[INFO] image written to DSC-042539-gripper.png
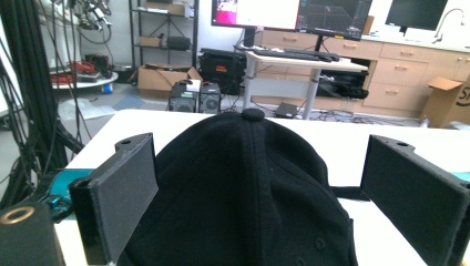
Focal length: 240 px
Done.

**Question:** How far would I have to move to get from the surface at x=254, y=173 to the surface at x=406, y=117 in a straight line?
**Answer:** 3.56 m

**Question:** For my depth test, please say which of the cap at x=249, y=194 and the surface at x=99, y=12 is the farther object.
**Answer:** The surface at x=99, y=12

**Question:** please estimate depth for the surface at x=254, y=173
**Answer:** 0.15 m

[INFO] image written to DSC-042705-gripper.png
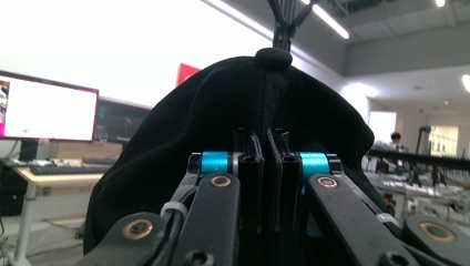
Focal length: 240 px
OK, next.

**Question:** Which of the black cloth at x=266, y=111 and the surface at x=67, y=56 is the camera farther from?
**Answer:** The surface at x=67, y=56

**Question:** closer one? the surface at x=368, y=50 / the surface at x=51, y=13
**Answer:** The surface at x=51, y=13

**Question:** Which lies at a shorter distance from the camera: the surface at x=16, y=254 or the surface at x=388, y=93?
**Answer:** The surface at x=16, y=254

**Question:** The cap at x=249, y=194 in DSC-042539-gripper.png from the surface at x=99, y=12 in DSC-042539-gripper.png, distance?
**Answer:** 3.01 m

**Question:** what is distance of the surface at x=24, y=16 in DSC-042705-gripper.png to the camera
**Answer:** 2.19 m

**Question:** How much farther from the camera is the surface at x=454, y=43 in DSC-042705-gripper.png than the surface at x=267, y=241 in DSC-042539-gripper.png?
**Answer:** 3.89 m

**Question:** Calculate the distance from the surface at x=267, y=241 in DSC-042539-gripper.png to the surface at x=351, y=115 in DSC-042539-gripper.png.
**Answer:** 3.02 m

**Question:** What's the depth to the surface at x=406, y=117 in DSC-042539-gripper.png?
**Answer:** 2.99 m

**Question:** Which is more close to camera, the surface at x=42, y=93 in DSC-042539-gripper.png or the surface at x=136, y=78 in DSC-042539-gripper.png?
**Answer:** The surface at x=42, y=93 in DSC-042539-gripper.png

